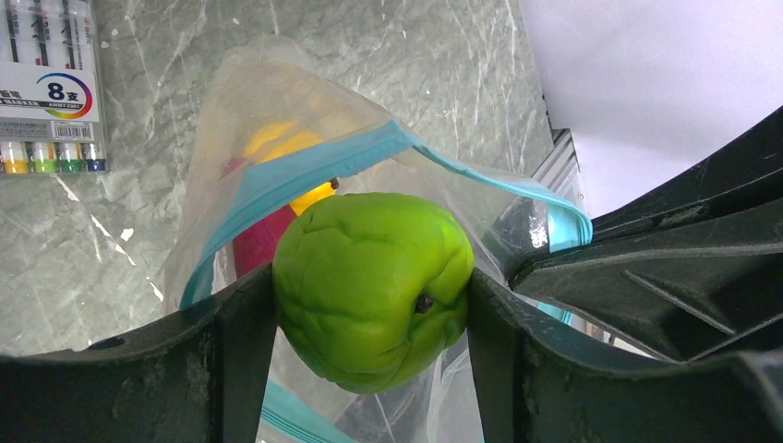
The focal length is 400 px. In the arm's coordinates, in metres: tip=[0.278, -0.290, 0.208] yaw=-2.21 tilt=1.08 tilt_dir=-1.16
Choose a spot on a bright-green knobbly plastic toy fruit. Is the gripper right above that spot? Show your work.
Bright-green knobbly plastic toy fruit: at (373, 260)
Where the gripper would land: (374, 270)
Error right in the image ≈ -0.027 m
Error up in the image ≈ 0.008 m
Image right, in the arm's axes = (cos(yaw), sin(yaw)) = (cos(-2.21), sin(-2.21)) = (-0.597, -0.803)
Image up, in the arm's axes = (-sin(yaw), cos(yaw)) = (0.803, -0.597)
Move = error right × image right + error up × image up = -0.027 × (-0.597, -0.803) + 0.008 × (0.803, -0.597) = (0.023, 0.017) m
New position = tip + move = (0.278, -0.290) + (0.023, 0.017) = (0.301, -0.273) m
Distance to move = √(0.023² + 0.017²) = 0.029 m
Lined up (within 0.02 m)? 0.029 ≥ 0.02, so no
